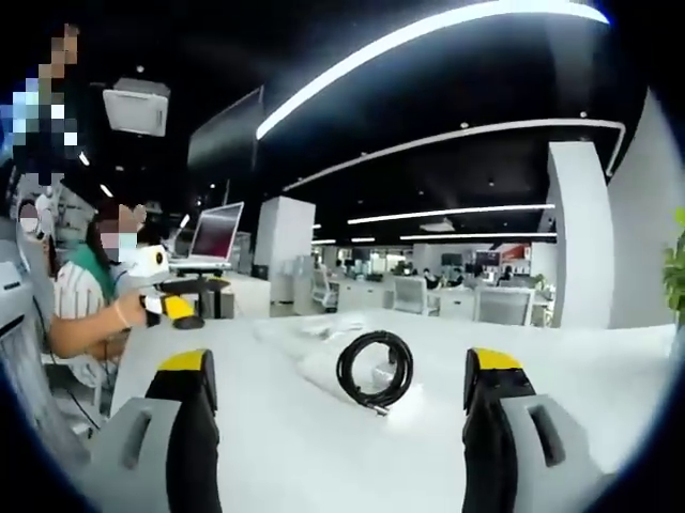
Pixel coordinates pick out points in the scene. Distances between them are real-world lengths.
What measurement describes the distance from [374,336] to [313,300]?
13.597 ft

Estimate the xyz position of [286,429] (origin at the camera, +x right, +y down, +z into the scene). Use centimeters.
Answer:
(-6.9, 21.7, 21.4)

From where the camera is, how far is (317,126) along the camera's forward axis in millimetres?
3062

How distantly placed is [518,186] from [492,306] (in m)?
3.512

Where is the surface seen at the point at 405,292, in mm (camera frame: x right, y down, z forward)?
(825, 482, 2847)

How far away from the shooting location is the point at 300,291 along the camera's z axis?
456.3 cm

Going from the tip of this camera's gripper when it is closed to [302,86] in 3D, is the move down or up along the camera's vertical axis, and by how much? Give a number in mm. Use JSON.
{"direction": "up", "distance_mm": 1781}

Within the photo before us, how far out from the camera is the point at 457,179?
3.820 metres

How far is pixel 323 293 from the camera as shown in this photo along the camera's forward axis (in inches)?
155.27

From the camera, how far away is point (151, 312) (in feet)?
0.849

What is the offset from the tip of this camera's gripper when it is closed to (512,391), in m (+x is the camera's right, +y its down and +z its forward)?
(0.055, -0.002, -0.071)

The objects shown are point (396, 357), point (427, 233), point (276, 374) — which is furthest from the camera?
point (427, 233)

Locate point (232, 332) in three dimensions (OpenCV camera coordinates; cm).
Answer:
(-30.9, 22.0, 56.2)

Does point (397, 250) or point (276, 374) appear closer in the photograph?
point (276, 374)

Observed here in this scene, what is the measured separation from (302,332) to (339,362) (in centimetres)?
45.1

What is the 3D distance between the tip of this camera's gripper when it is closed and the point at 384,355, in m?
0.443

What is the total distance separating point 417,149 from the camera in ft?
10.653

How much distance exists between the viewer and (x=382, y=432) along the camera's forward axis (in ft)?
0.722

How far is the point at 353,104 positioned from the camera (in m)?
2.477

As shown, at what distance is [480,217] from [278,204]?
4867mm

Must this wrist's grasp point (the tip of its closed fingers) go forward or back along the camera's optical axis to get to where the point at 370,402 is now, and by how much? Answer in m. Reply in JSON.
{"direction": "forward", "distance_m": 0.090}

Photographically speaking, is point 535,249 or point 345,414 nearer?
point 345,414

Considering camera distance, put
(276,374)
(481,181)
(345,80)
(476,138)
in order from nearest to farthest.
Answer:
(276,374), (345,80), (476,138), (481,181)

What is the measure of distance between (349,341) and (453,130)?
118.48 inches

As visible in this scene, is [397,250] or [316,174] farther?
[397,250]

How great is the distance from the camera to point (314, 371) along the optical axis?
358mm

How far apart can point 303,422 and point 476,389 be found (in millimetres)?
256
